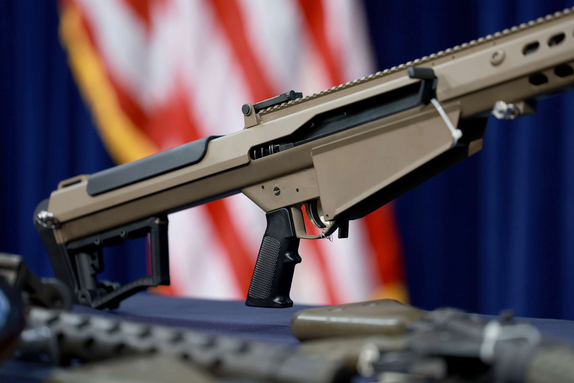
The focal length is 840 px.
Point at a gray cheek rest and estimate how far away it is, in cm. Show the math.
Location: (148, 166)
Edge pixels: (86, 188), (219, 135)
Size in pixels = sqrt((219 - 86)**2 + (188 - 135)**2) = 143 px
True size ~ 17.1 cm
Depth = focal length * true size / size in pixels = 840 * 17.1 / 143 = 100.4 cm
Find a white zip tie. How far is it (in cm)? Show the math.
Location: (447, 122)
Edge pixels: (433, 97), (458, 141)
Size in pixels = sqrt((458 - 433)**2 + (141 - 97)**2) = 51 px
True size ~ 5.0 cm
Depth = focal length * true size / size in pixels = 840 * 5.0 / 51 = 82.4 cm
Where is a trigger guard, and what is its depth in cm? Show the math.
Location: (302, 229)
Edge pixels: (293, 219), (330, 235)
Size in pixels = sqrt((330 - 293)**2 + (235 - 219)**2) = 40 px
True size ~ 4.5 cm
Depth = focal length * true size / size in pixels = 840 * 4.5 / 40 = 94.5 cm
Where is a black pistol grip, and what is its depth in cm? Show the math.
Location: (275, 263)
Edge pixels: (267, 306), (285, 208)
Size in pixels = sqrt((285 - 267)**2 + (306 - 208)**2) = 100 px
True size ~ 11.2 cm
Depth = focal length * true size / size in pixels = 840 * 11.2 / 100 = 94.1 cm
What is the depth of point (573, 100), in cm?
113.1
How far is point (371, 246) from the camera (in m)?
1.329
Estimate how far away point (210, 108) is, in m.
1.504
